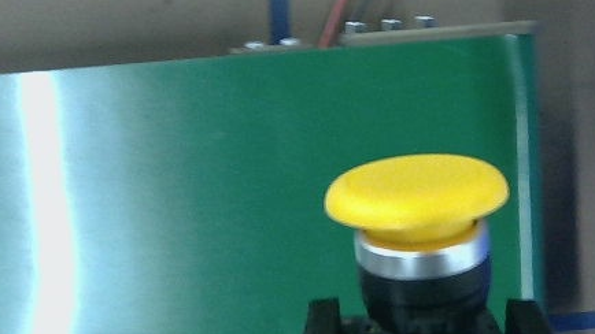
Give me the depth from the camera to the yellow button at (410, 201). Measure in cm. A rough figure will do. The depth of the yellow button at (410, 201) is 14 cm.
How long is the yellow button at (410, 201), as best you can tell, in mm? End to end, the yellow button at (410, 201) spans about 43 mm.
